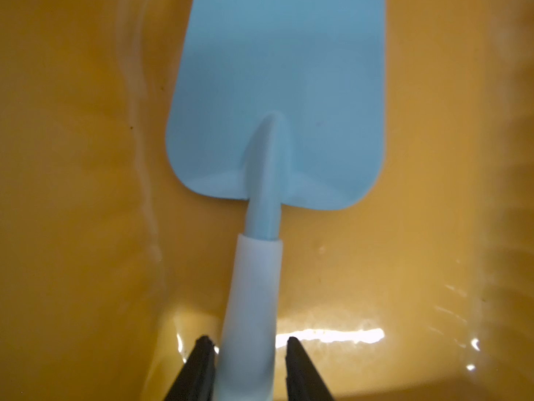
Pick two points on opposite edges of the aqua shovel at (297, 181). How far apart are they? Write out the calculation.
True span ~ 7.2 cm
Opposite edges: (181, 181), (374, 182)
Apparent span = sqrt((374 - 181)**2 + (182 - 181)**2) = 193 px
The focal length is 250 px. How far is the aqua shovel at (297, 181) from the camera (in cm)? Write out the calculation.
Depth = focal length * true span / apparent span = 250 * 7.2 / 193 = 9.3 cm
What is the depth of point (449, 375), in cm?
11.2
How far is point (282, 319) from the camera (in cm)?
10.7
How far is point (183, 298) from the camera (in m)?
0.10
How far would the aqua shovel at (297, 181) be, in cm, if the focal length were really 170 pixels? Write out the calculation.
Depth = focal length * true span / apparent span = 170 * 7.2 / 193 = 6.3 cm
